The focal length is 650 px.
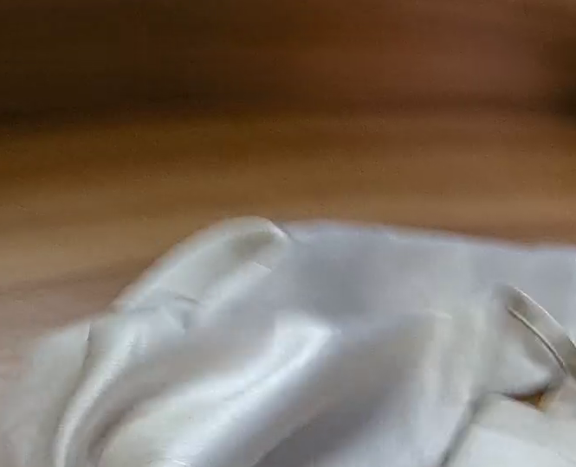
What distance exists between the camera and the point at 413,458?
0.161m

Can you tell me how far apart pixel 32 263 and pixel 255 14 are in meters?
0.134

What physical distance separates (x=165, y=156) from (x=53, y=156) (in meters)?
0.046

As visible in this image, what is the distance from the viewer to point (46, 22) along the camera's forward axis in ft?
0.744

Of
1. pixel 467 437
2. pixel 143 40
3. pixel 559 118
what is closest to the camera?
pixel 467 437

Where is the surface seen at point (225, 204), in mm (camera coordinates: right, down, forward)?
(-24, -11, 247)

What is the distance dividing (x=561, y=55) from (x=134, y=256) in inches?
9.89

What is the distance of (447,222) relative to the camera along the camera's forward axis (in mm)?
262

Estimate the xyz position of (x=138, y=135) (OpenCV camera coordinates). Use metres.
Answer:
(-0.061, -0.043, 0.266)

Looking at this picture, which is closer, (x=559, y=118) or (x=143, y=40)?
(x=143, y=40)

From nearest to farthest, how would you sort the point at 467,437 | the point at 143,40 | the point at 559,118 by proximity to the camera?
the point at 467,437 → the point at 143,40 → the point at 559,118

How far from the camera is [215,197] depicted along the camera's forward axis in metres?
0.248

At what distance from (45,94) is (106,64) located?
0.092 ft

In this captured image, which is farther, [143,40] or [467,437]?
[143,40]

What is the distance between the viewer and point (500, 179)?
28.8 cm

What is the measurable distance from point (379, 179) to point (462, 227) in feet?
0.129

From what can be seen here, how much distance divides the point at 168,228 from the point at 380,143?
0.109 metres

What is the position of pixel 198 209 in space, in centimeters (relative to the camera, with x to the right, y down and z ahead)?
(-3.3, -0.9, 24.3)

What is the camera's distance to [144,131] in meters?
0.267

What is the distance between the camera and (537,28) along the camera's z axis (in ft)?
0.993

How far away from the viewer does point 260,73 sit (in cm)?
27.9

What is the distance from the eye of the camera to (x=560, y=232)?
27.3 cm
